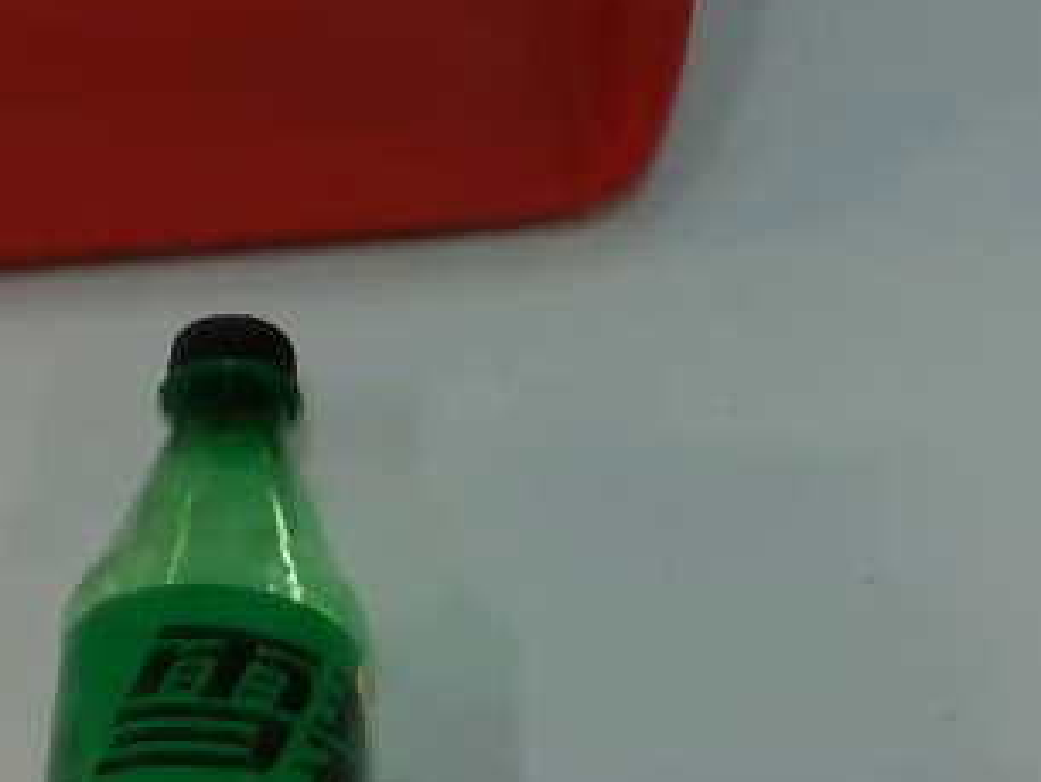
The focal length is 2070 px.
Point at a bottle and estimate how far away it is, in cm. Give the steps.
Position in the image: (213, 688)
Edge pixels: (57, 714), (362, 750)
Size in pixels = sqrt((362 - 57)**2 + (750 - 714)**2) = 307 px
Actual size ~ 5.7 cm
Depth = focal length * actual size / size in pixels = 2070 * 5.7 / 307 = 38.4 cm
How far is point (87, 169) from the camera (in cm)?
54.6
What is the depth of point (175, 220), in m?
0.529
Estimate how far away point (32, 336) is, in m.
0.514
